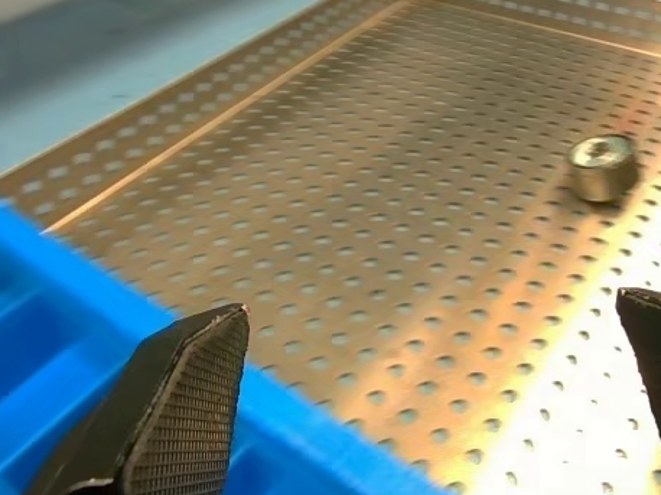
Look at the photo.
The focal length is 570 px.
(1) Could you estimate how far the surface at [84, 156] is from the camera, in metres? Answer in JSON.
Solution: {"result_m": 0.324}
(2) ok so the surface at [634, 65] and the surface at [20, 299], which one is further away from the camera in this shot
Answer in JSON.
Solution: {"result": "surface at [634, 65]"}
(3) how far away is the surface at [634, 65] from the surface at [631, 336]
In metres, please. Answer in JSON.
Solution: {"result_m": 0.374}
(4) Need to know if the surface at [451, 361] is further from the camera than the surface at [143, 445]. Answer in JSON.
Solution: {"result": true}
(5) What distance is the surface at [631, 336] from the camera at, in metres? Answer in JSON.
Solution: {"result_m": 0.098}
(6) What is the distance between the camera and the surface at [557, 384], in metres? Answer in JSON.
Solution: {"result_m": 0.225}
